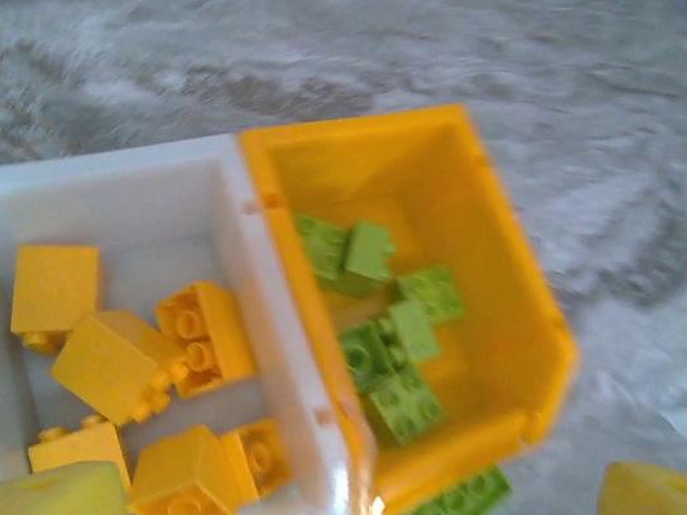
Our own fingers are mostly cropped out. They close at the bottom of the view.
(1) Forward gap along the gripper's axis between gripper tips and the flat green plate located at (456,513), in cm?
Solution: 12.2 cm
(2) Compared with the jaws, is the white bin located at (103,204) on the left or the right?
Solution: Left
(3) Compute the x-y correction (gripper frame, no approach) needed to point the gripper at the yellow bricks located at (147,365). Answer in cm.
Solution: Left by 8.6 cm, down by 4.0 cm
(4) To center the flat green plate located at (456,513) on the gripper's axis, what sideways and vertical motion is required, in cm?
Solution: Right by 5.2 cm, down by 14.2 cm
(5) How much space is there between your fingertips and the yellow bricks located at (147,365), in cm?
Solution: 14.1 cm
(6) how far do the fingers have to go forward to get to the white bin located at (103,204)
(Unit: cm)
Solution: 13.7 cm
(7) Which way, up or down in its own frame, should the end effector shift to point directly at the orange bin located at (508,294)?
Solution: Down
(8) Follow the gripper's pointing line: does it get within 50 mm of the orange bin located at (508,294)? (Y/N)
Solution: N
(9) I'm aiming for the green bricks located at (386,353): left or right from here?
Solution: Right
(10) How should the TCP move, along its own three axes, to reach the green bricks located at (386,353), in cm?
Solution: Right by 1.4 cm, down by 6.5 cm, forward by 15.5 cm
